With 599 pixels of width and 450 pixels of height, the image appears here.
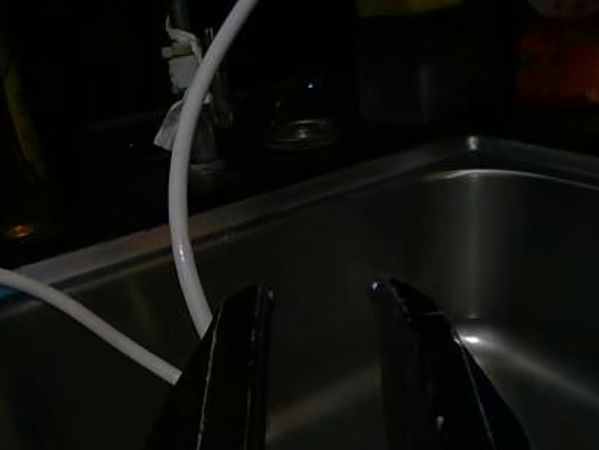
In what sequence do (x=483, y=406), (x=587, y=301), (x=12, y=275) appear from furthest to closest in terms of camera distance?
(x=587, y=301) → (x=12, y=275) → (x=483, y=406)

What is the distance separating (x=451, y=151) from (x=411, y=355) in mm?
532

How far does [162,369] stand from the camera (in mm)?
431

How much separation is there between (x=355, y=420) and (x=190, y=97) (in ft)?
1.060

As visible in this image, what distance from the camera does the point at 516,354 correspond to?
1.886 ft

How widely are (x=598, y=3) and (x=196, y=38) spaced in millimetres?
355

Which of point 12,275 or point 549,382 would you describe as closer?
point 12,275

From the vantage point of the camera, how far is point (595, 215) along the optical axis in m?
0.500

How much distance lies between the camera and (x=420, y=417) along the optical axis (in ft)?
0.259

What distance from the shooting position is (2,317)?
0.397 m

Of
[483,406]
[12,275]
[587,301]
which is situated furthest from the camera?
[587,301]

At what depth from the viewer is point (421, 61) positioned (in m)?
0.576

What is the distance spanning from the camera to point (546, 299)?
0.550m

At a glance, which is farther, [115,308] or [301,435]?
[301,435]

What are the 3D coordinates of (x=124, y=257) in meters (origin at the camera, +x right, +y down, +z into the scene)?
(-0.128, 0.024, 0.447)

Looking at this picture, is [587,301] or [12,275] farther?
[587,301]

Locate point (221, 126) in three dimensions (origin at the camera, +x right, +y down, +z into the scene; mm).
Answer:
(-62, -78, 485)

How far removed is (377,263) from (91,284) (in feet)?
0.812

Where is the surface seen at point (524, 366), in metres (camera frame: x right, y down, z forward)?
(0.205, 0.129, 0.567)

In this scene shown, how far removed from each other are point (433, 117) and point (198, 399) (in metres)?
0.563

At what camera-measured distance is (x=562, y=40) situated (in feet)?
1.876

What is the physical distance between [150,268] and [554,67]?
1.354 ft

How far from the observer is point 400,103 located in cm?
59.8
